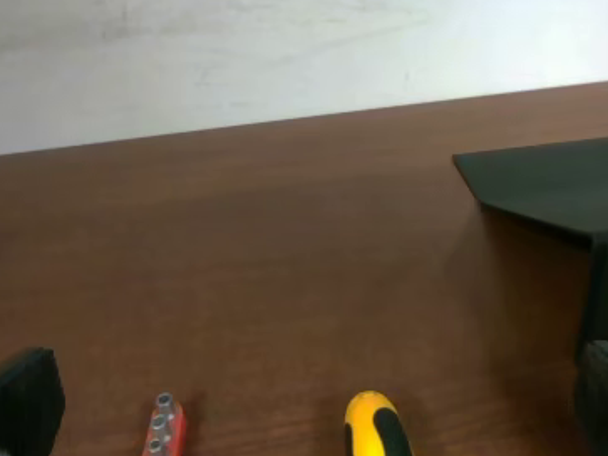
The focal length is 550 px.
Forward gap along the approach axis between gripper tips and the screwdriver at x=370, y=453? 9 centimetres
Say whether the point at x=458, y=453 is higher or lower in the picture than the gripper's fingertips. lower
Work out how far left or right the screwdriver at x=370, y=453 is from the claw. right by 2 centimetres
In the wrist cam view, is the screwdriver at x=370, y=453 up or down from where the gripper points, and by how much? down by 14 centimetres
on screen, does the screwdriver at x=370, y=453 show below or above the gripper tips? below
